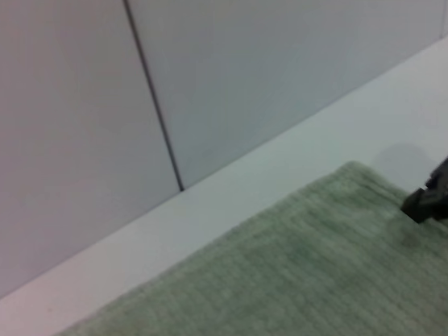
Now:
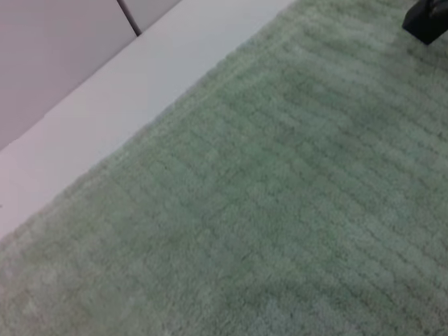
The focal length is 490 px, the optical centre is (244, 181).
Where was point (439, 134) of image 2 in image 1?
[398, 304]
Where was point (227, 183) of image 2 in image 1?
[236, 317]
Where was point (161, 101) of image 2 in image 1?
[193, 245]
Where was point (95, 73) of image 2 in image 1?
[145, 216]
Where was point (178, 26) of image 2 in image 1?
[214, 190]
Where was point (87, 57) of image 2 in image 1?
[142, 204]
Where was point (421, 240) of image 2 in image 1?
out of view
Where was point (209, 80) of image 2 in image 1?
[232, 235]
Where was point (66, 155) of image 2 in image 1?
[112, 276]
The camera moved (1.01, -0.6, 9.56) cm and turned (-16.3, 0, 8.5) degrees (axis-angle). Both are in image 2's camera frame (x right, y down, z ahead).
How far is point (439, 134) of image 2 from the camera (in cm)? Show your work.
In image 1: (398, 304)
Lens distortion: small
Corrected for the turn = (398, 304) rotated by (16.3, 0, -8.5) degrees = (400, 139)
Disparity in x = 400 - 439 = -39 px
Pixels from centre = 400 - 244 = 156 px
Depth = (focal length * move right - pixels from centre * move ahead) / disparity = (490 * 1.01 - 156 * 9.56) / (-39) = (494.9 - 1491.36) / (-39) = -996.46 / (-39) = 25.6 cm
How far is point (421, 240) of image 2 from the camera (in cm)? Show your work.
In image 1: out of view, so can't triangulate
Estimated depth ~ 23.0 cm
